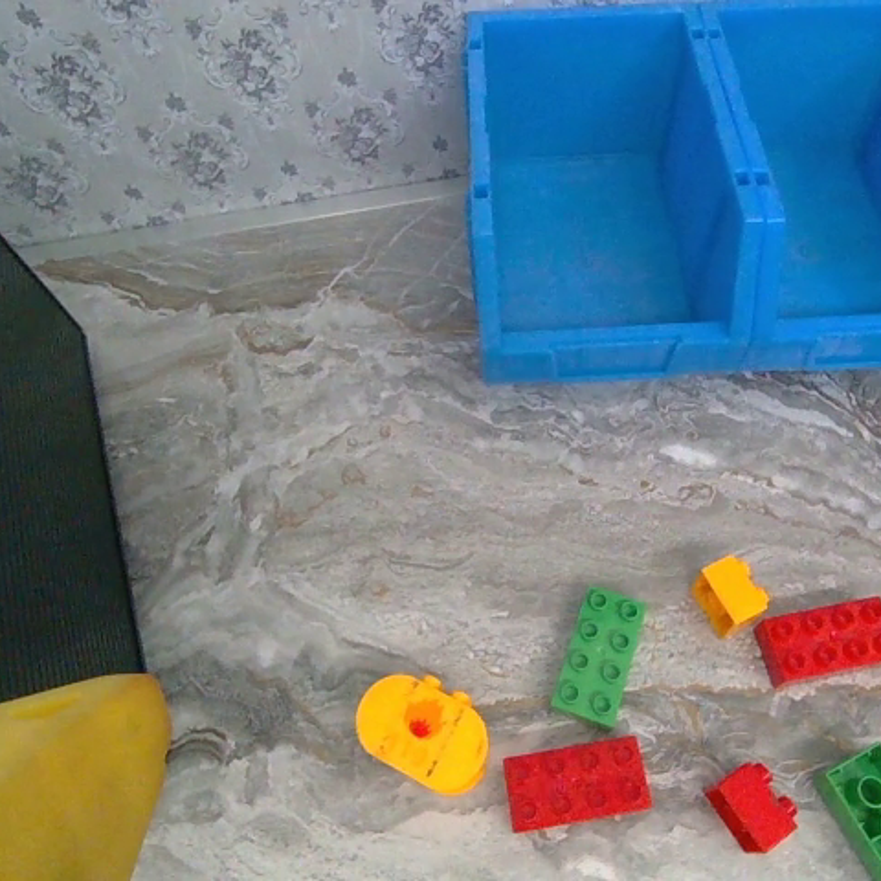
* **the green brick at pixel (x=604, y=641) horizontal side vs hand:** Right
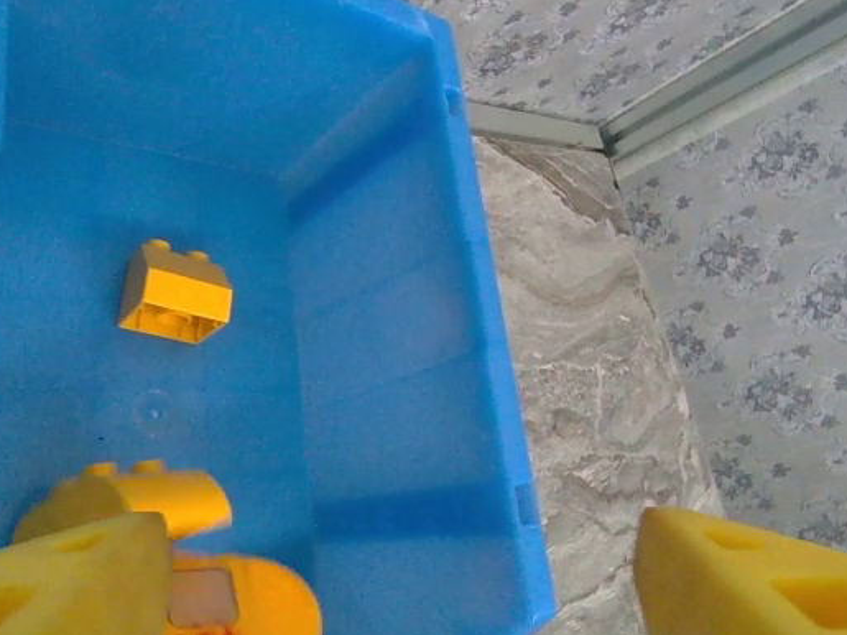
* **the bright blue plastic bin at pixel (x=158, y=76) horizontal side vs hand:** Left
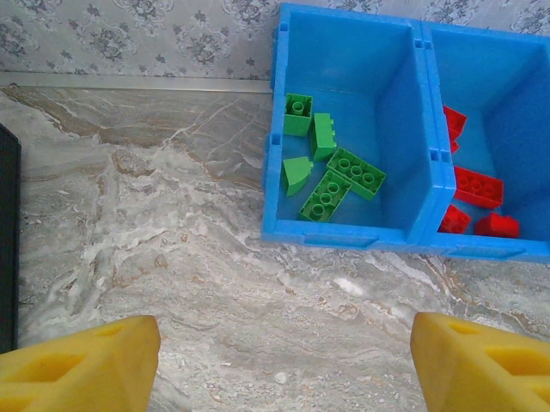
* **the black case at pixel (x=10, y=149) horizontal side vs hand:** Left
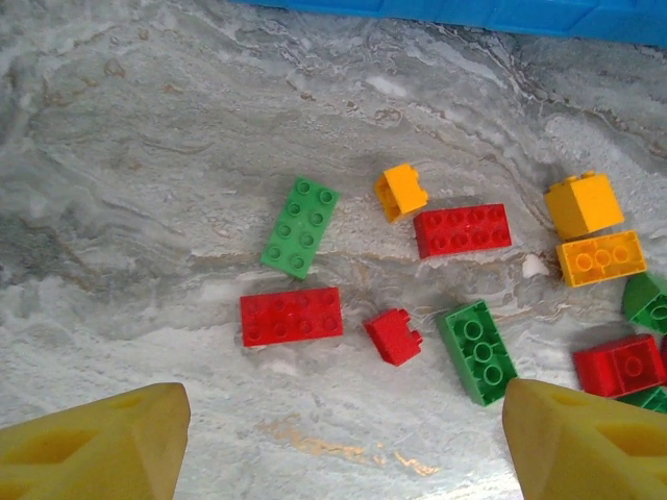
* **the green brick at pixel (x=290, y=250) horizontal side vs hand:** Left
